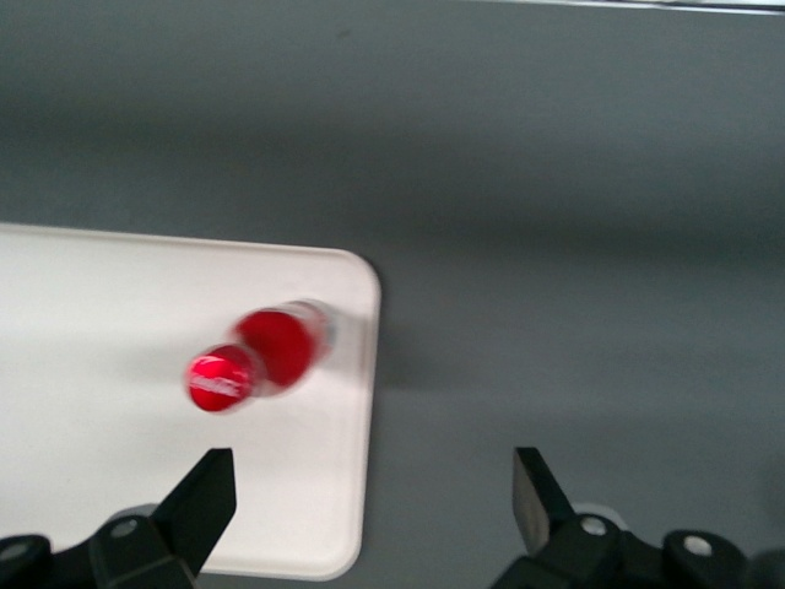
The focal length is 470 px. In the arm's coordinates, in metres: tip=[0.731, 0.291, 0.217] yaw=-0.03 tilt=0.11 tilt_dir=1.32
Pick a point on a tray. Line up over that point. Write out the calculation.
Tray: pixel (111, 318)
Where the gripper would land: (381, 354)
Offset right in the picture ≈ -0.217 m
Offset up in the picture ≈ 0.034 m
Picture right, in the arm's axes = (cos(yaw), sin(yaw)) = (cos(-0.03), sin(-0.03)) = (1.000, -0.030)
Picture up, in the arm's axes = (-sin(yaw), cos(yaw)) = (0.030, 1.000)
Move = offset right * picture right + offset up * picture up = -0.217 * (1.000, -0.030) + 0.034 * (0.030, 1.000) = (-0.216, 0.041) m
New position = tip + move = (0.731, 0.291) + (-0.216, 0.041) = (0.515, 0.332) m
Length of the move = sqrt((-0.216)^2 + 0.041^2) = 0.220 m
Already lined up (within 0.02 m)? 0.220 >= 0.02, so no
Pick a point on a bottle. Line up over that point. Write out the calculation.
Bottle: pixel (265, 356)
Where the gripper would land: (381, 354)
Offset right in the picture ≈ -0.060 m
Offset up in the picture ≈ 0.019 m
Picture right, in the arm's axes = (cos(yaw), sin(yaw)) = (cos(-0.03), sin(-0.03)) = (1.000, -0.030)
Picture up, in the arm's axes = (-sin(yaw), cos(yaw)) = (0.030, 1.000)
Move = offset right * picture right + offset up * picture up = -0.060 * (1.000, -0.030) + 0.019 * (0.030, 1.000) = (-0.059, 0.021) m
New position = tip + move = (0.731, 0.291) + (-0.059, 0.021) = (0.672, 0.312) m
Length of the move = sqrt((-0.059)^2 + 0.021^2) = 0.063 m
Already lined up (within 0.02 m)? 0.063 >= 0.02, so no
